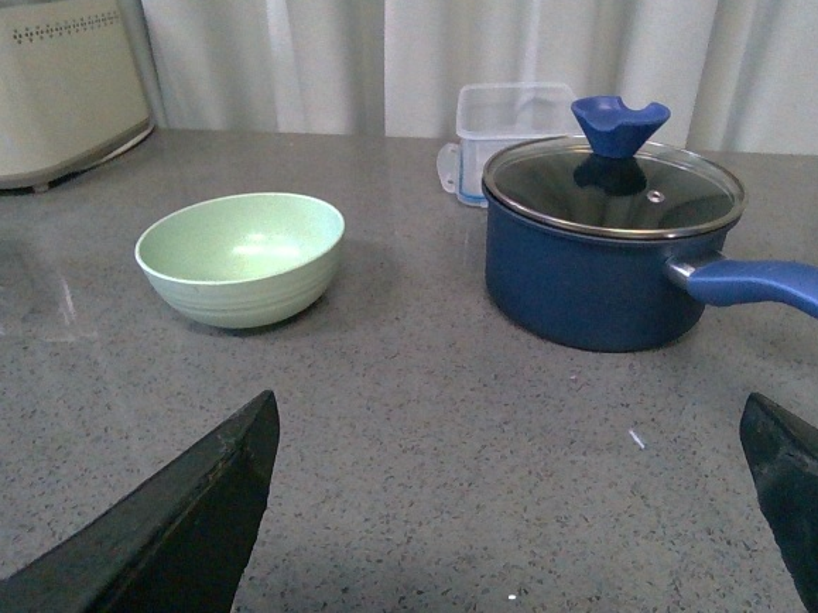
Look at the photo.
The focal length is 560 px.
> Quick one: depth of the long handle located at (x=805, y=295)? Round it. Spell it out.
twenty-five centimetres
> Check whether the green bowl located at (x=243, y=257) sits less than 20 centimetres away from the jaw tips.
no
